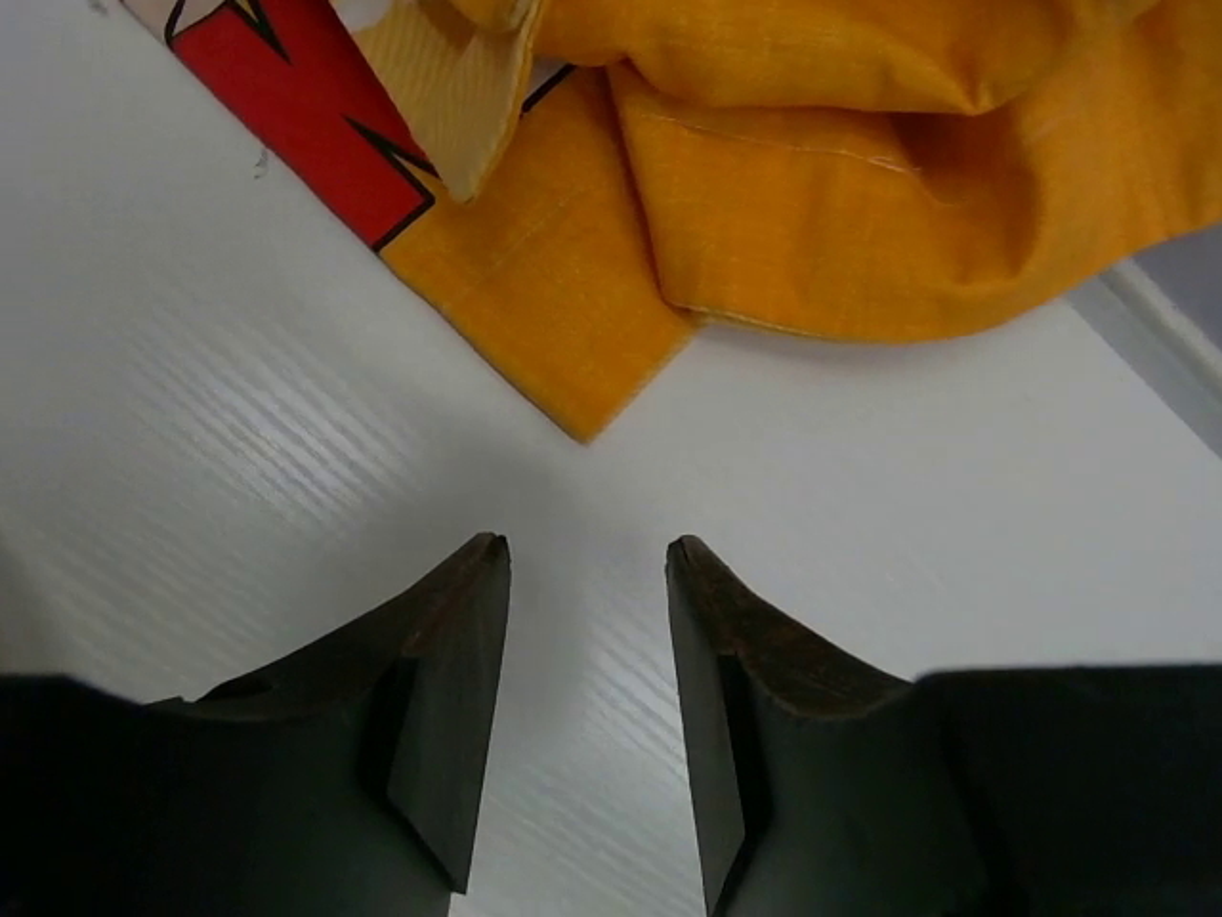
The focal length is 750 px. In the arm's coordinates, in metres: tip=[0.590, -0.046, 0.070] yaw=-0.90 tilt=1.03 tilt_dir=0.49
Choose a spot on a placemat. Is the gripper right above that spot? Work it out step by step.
Placemat: pixel (823, 172)
Where the gripper would land: (547, 552)
Offset right in the image ~ 0.063 m
Offset up in the image ~ 0.092 m
Image right, in the arm's axes = (cos(yaw), sin(yaw)) = (cos(-0.90), sin(-0.90)) = (0.622, -0.783)
Image up, in the arm's axes = (-sin(yaw), cos(yaw)) = (0.783, 0.622)
Move = offset right * image right + offset up * image up = 0.063 * (0.622, -0.783) + 0.092 * (0.783, 0.622) = (0.111, 0.008) m
Goal = tip + move = (0.590, -0.046) + (0.111, 0.008) = (0.701, -0.038) m
Length of the move = sqrt(0.111**2 + 0.008**2) = 0.111 m
Lined up (within 0.02 m)? 0.111 >= 0.02, so no
